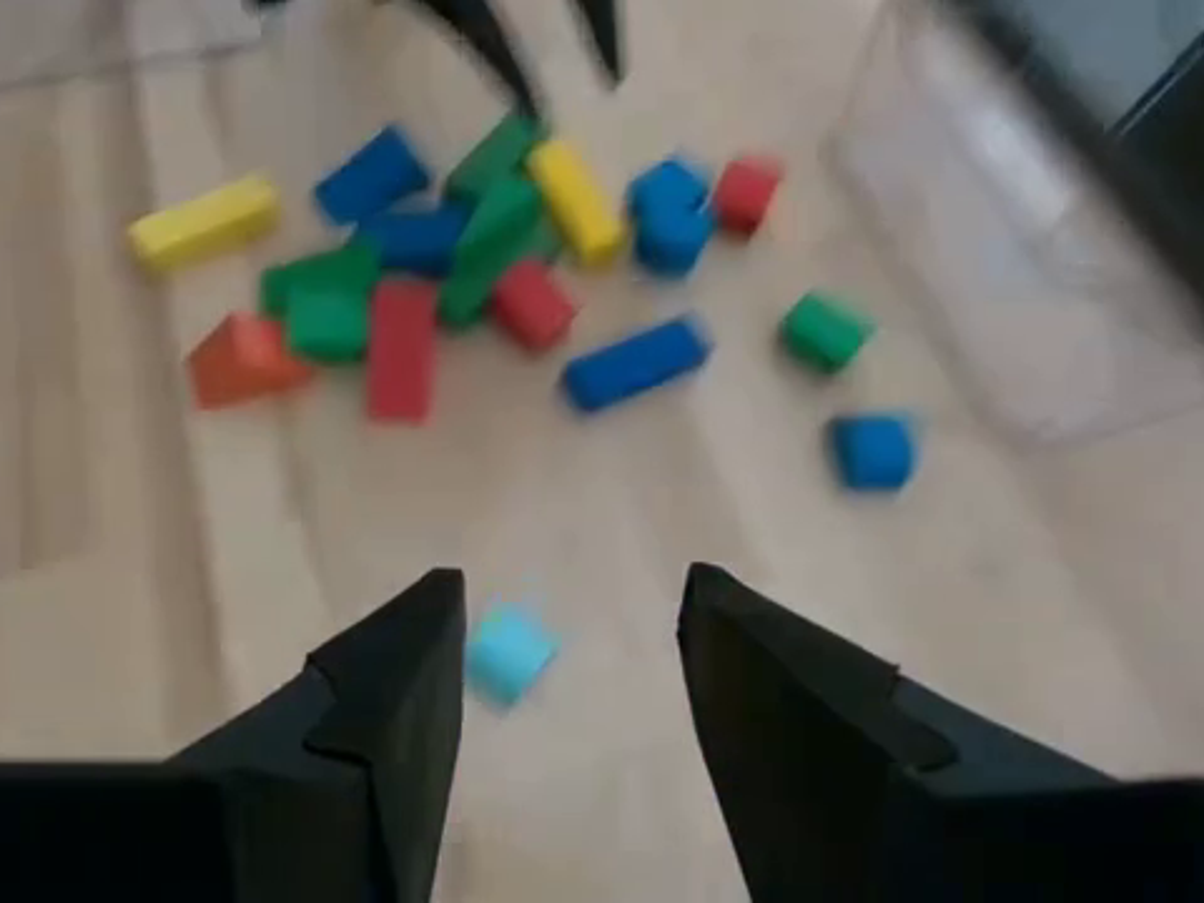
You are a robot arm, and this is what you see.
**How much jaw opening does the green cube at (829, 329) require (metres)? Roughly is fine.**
0.04 m.

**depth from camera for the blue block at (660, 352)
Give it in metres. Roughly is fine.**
0.40 m.

